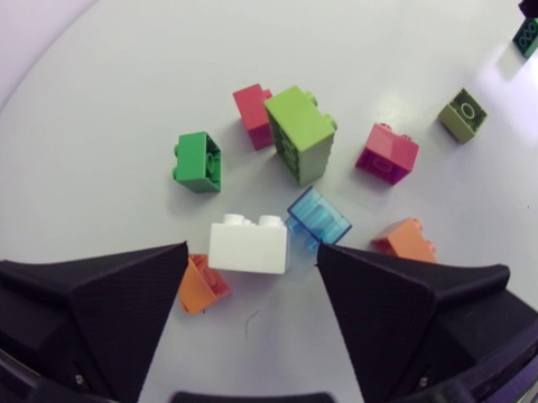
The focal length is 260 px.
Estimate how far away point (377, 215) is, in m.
0.149
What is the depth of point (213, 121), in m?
0.191
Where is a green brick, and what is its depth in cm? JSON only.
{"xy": [196, 171], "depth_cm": 14.7}
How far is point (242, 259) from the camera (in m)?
0.097
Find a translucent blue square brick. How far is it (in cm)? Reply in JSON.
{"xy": [315, 219], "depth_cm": 12.8}
